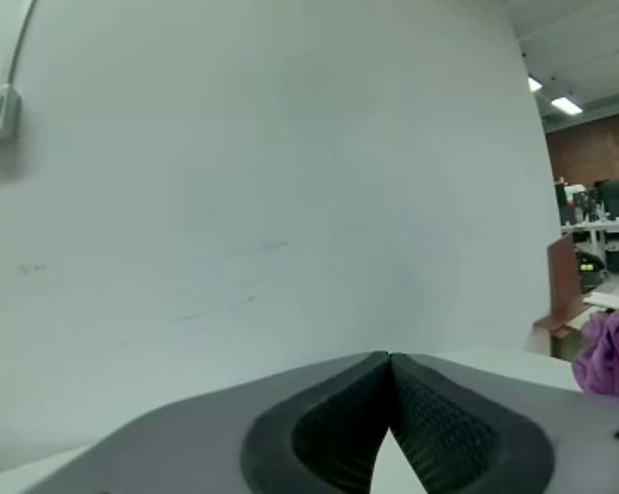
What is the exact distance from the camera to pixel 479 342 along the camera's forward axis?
696 millimetres

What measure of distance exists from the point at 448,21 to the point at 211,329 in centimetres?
123.3

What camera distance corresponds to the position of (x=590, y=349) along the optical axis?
14.3 centimetres

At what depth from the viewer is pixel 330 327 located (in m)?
0.530

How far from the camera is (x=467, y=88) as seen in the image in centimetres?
69.6

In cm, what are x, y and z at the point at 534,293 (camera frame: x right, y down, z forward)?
(94.5, 22.5, 83.0)

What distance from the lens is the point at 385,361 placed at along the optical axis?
3.90 inches

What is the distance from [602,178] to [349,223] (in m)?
5.455

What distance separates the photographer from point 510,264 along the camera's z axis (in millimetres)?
762

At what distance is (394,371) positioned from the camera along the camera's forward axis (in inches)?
3.82

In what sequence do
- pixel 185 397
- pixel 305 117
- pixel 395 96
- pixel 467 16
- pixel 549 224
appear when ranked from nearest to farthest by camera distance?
pixel 185 397 → pixel 305 117 → pixel 395 96 → pixel 467 16 → pixel 549 224

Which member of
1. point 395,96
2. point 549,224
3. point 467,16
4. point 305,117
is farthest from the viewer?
point 549,224

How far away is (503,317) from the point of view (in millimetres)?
743

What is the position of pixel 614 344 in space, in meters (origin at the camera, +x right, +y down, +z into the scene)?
(0.239, 0.091, 0.111)

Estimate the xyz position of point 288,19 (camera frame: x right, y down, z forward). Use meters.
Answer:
(-0.083, -0.520, 0.488)

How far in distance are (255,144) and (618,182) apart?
11.404ft

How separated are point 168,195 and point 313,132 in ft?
0.993

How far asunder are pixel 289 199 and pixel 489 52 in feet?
3.740

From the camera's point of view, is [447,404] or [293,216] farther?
[293,216]

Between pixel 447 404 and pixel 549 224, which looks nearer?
pixel 447 404

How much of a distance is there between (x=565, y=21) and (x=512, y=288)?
8.141 feet

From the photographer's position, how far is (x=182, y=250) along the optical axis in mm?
447

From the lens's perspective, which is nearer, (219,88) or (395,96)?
(219,88)
